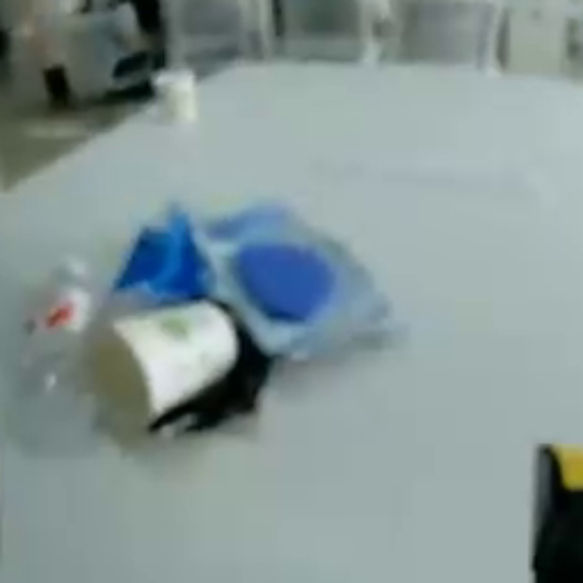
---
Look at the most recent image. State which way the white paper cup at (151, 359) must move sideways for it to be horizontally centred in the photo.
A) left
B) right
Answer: B
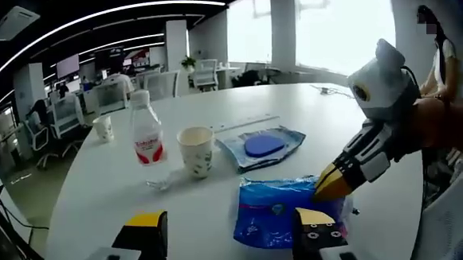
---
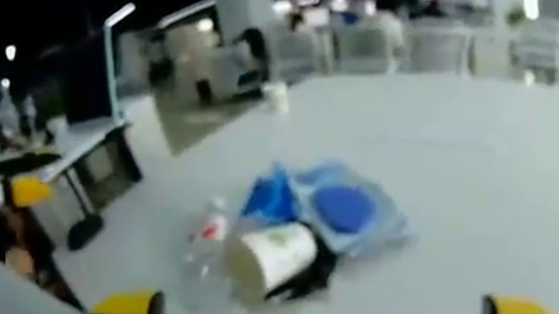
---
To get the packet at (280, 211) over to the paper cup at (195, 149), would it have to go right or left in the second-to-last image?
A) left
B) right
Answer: A
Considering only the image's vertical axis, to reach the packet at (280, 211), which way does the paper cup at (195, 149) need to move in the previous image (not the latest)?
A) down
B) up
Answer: A
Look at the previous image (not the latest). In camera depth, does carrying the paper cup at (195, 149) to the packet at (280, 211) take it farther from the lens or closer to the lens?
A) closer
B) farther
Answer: A
